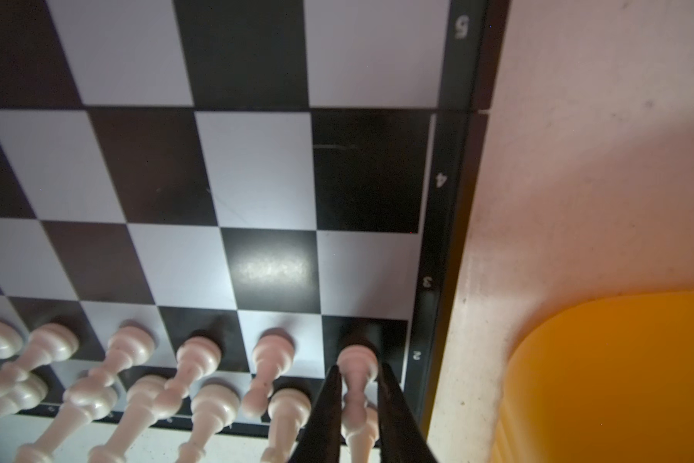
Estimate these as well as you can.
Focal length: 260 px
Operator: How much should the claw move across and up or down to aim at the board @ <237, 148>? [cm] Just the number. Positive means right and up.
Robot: -3.3, 7.4
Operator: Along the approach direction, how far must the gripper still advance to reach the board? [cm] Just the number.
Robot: 1.4
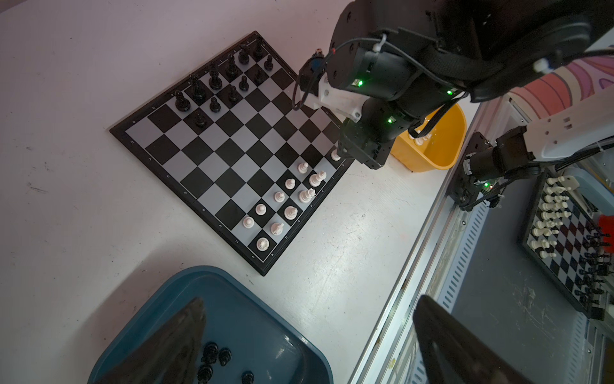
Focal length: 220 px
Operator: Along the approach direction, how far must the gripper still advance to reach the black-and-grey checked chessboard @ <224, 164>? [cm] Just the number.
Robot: 24.9
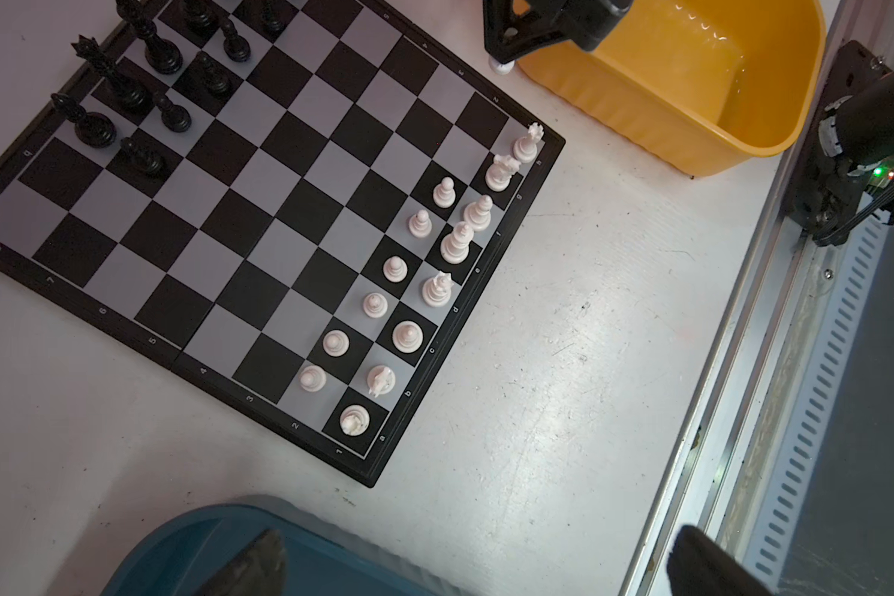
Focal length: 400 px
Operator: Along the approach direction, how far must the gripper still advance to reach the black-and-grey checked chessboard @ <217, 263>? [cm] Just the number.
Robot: 18.7
